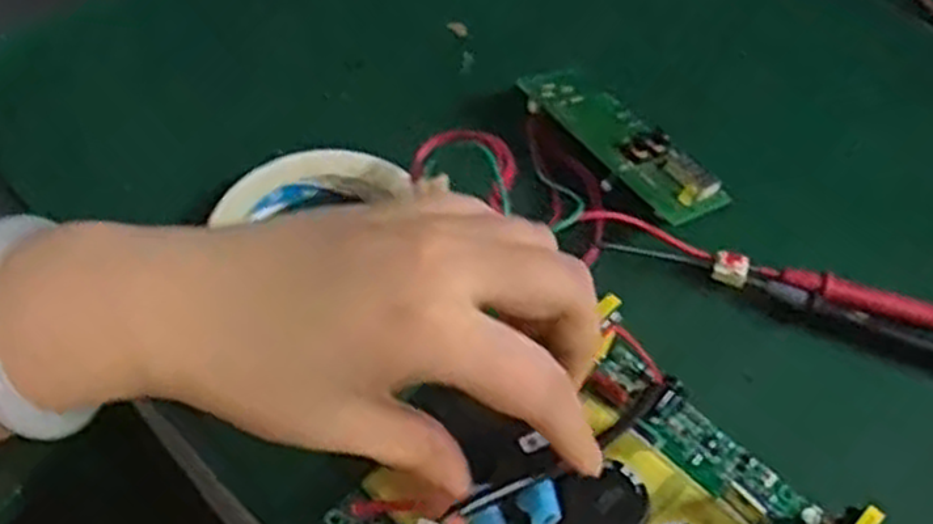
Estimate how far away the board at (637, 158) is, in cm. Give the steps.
Endpoints: (537, 73), (704, 215)
Actual size ≈ 10.4 cm
Apparent size = √((704 - 537)² + (215 - 73)²) = 219 px
Focal length ≈ 960 px
Depth = focal length × actual size / apparent size = 960 × 10.4 / 219 = 45.6 cm
